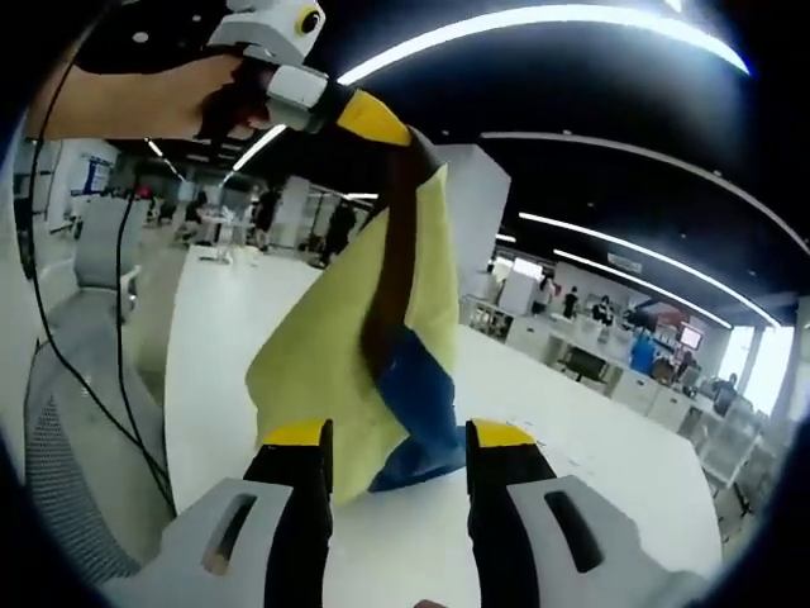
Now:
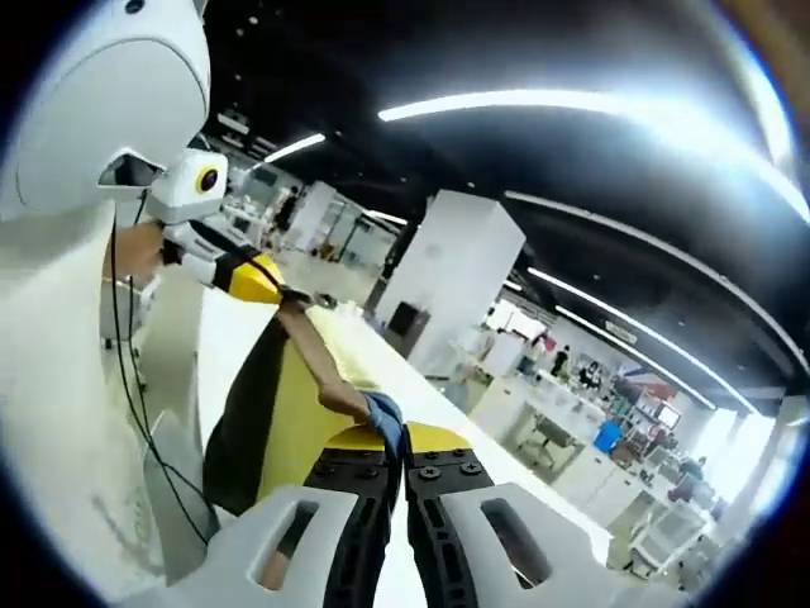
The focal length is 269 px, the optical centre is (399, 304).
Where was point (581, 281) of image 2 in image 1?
[575, 215]
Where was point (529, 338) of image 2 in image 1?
[537, 280]
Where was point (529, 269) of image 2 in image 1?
[520, 214]
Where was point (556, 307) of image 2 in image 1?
[554, 251]
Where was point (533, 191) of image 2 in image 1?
[509, 129]
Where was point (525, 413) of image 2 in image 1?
[554, 347]
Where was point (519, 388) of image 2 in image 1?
[541, 324]
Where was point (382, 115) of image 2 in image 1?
[343, 83]
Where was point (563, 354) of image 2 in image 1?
[572, 295]
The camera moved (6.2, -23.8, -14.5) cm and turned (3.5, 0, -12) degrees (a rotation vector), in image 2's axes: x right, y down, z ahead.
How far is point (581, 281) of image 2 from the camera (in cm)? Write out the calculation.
Match in image 1: (575, 215)
Lens distortion: too large to triangulate
Depth ≈ 402.9 cm
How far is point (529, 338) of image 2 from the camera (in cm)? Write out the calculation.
Match in image 1: (537, 280)
Lens distortion: too large to triangulate
Depth ≈ 485.0 cm
